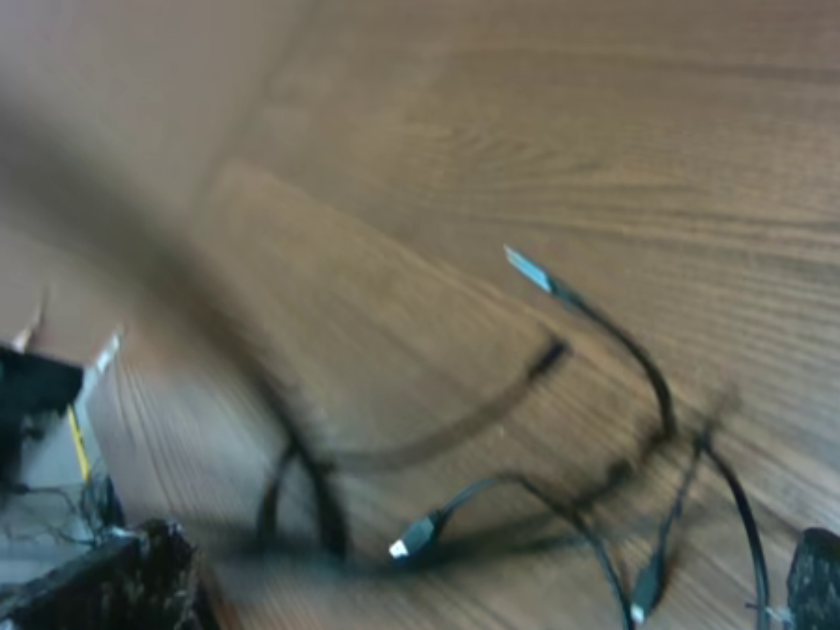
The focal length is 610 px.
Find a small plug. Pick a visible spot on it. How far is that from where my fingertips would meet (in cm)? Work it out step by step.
Where the fingertips would meet: at (496, 555), depth ≈ 9.5 cm
Small plug: at (650, 578), depth ≈ 32.0 cm
Ahead = object depth − fingertip depth = 32.0 − 9.5 = 22.5 cm
Right of the fingertips ≈ 8.1 cm
Down from the fingertips ≈ 9.5 cm
Straight-line distance = √(ahead² + right² + down²) = √(22.5² + 8.1² + 9.5²) = 25.7 cm
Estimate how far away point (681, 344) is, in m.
0.36
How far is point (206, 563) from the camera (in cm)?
56.2
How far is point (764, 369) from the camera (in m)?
0.32
